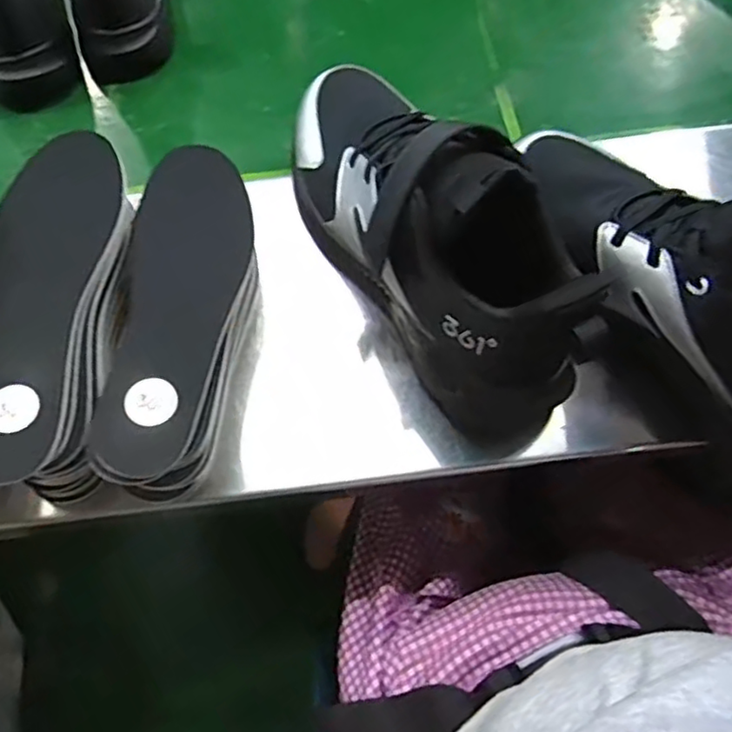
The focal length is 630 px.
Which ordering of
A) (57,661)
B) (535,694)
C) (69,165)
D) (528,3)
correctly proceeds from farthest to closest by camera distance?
(57,661)
(528,3)
(69,165)
(535,694)

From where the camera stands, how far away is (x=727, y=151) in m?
0.498

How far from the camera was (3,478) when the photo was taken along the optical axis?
305mm

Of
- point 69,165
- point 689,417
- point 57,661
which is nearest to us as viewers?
point 69,165

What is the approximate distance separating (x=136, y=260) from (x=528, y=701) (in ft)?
1.030

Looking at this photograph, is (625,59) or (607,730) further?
(625,59)

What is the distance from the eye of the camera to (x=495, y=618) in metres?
0.411

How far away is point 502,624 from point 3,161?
519 mm

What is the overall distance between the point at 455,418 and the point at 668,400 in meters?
0.135

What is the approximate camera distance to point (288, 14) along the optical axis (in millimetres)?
560

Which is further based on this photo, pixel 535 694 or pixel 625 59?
pixel 625 59

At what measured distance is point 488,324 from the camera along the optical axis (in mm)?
337

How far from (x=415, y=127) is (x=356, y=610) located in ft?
1.094

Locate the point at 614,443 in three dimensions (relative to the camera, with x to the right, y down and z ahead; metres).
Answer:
(0.197, 0.062, 0.543)

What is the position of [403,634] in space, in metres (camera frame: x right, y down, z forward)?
(0.023, 0.181, 0.441)

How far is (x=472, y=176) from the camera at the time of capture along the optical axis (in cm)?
31.7

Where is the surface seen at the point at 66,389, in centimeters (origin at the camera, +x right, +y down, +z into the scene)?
(-16.5, 1.3, 32.9)

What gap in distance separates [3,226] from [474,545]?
40.1 cm

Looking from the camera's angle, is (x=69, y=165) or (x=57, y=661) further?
(x=57, y=661)

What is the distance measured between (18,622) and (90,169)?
0.867 m

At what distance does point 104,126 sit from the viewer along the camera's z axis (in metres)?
0.502

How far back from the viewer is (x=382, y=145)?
0.392 m

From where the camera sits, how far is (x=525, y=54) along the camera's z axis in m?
0.556
